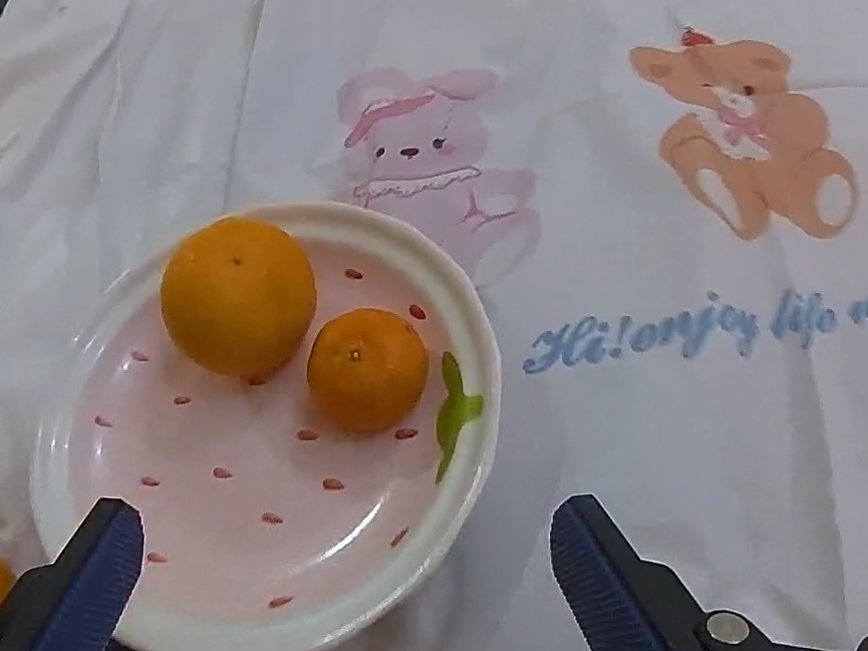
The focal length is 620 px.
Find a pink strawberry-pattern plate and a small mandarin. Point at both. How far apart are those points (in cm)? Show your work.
Pink strawberry-pattern plate: pixel (272, 577), depth ≈ 21.4 cm
Small mandarin: pixel (369, 370), depth ≈ 21.6 cm
Gap across the image ≈ 8.4 cm
Depth gap = 21.6 - 21.4 = 0.2 cm
Total distance = √(gap across the image² + depth gap²) = √(8.4² + 0.2²) = 8.4 cm
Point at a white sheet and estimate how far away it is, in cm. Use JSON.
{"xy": [721, 428], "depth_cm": 18.1}
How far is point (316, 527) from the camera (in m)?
0.222
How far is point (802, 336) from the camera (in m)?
0.185
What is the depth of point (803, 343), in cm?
18.4
